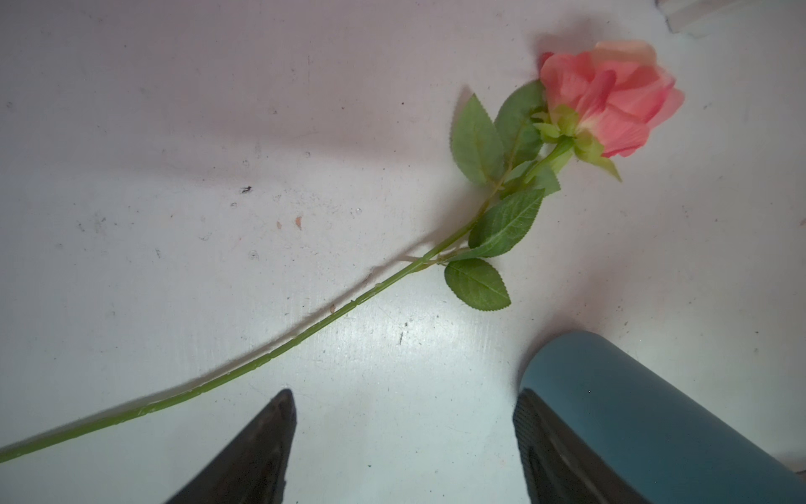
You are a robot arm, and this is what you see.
Prompt: lateral delta fingertips to the thin bare stem at [279, 351]
Use m. Reply in plain English.
Response: Measured left/right from the fingertips, the thin bare stem at [279, 351] sits 0.088m left.

Prompt: How far away along the pointing direction is the thin bare stem at [279, 351] from the gripper fingertips, in m? Reply in plain English.
Response: The approach depth from the fingertips to the thin bare stem at [279, 351] is about 0.084m.

